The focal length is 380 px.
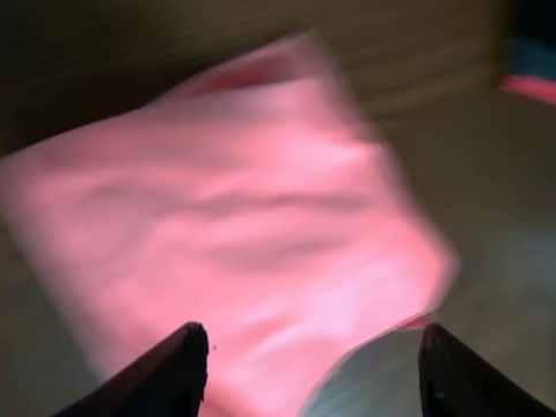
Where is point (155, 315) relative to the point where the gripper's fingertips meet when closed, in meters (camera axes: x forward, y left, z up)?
(0.098, 0.067, -0.020)

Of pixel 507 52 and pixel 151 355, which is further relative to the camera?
pixel 507 52

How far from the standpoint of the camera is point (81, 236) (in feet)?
0.620

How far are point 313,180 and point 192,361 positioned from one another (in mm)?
150

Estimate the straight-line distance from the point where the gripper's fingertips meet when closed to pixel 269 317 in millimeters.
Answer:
120

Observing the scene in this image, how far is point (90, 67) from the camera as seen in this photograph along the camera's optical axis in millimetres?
226

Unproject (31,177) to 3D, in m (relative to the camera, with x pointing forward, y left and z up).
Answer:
(0.187, 0.116, 0.015)

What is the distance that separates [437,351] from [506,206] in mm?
310

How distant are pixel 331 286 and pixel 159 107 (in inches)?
5.70

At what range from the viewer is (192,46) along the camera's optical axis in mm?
244

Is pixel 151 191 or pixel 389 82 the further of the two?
pixel 389 82

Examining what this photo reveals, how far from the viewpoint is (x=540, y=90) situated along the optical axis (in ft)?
1.108

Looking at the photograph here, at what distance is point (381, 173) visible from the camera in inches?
9.25

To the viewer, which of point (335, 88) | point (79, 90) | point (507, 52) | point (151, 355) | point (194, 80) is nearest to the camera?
point (151, 355)

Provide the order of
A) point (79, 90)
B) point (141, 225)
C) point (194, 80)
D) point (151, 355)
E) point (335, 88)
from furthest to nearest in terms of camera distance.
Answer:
1. point (335, 88)
2. point (194, 80)
3. point (79, 90)
4. point (141, 225)
5. point (151, 355)

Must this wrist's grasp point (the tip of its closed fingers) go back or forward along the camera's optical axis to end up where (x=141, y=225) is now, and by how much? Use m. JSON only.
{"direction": "forward", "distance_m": 0.102}

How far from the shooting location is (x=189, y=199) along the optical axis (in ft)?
0.671

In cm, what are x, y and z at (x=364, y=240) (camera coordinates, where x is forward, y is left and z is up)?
(23.2, -5.4, -2.0)

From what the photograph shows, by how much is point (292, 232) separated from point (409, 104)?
160 mm

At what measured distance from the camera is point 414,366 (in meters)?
0.296

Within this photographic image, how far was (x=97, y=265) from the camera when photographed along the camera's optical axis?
0.621 feet

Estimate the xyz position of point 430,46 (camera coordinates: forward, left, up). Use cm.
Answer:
(30.5, -12.8, 13.6)

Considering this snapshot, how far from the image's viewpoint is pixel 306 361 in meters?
0.229

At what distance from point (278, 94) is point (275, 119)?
0.016 metres

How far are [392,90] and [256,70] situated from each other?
11.2cm

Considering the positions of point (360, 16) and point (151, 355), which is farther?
point (360, 16)

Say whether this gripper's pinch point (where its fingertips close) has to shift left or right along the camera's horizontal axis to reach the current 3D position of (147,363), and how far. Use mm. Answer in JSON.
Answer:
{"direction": "left", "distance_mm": 31}
